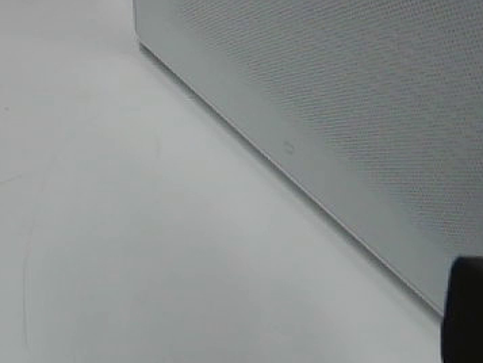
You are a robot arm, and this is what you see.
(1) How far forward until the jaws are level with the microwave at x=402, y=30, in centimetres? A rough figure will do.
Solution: around 21 cm
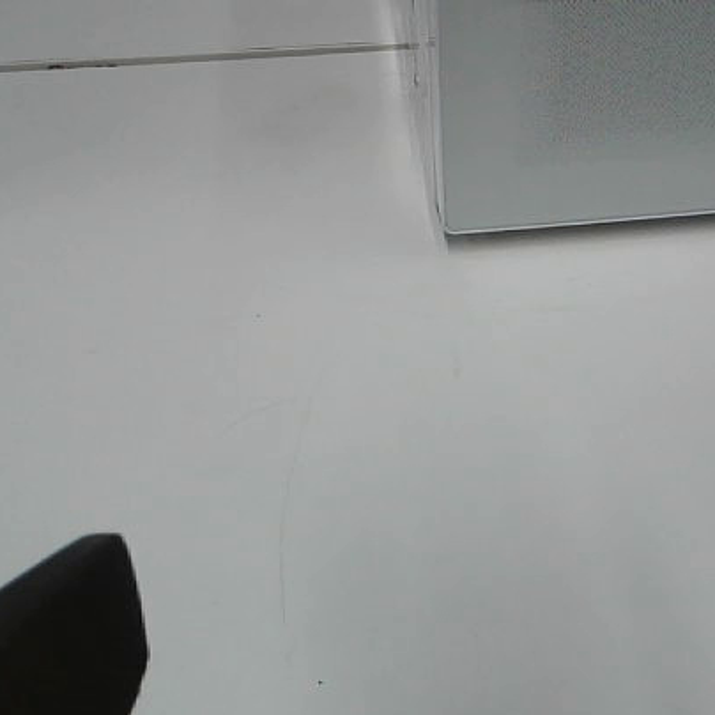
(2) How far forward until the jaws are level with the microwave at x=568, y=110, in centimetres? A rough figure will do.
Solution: around 39 cm
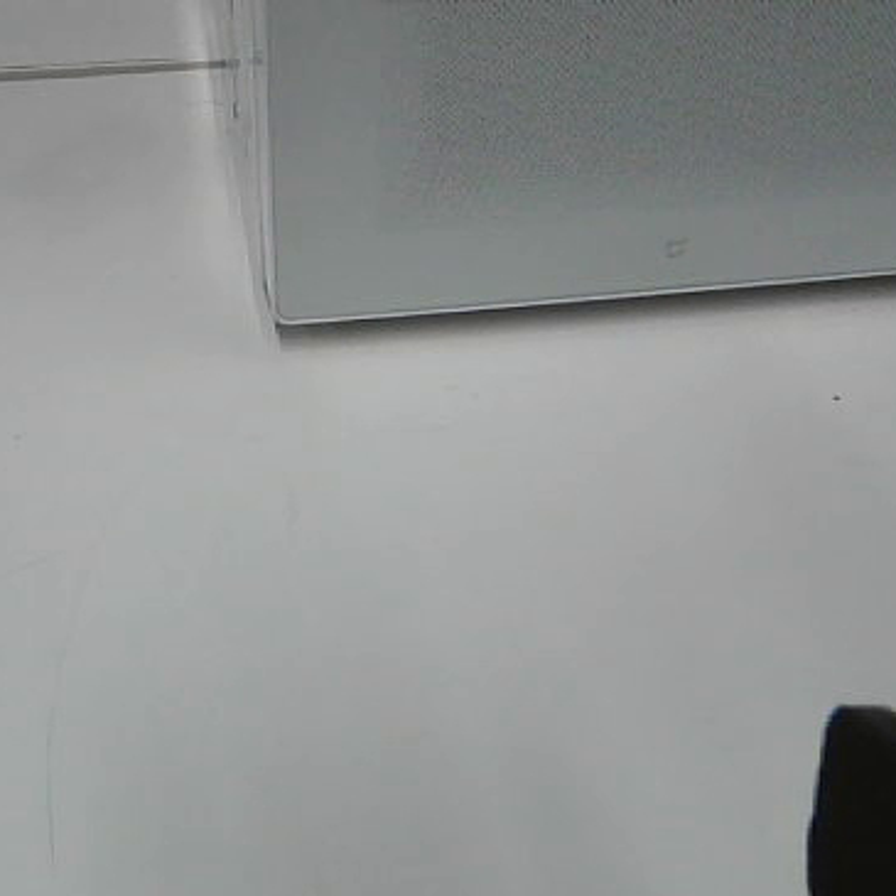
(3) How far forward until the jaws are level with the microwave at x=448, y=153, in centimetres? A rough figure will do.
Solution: around 39 cm
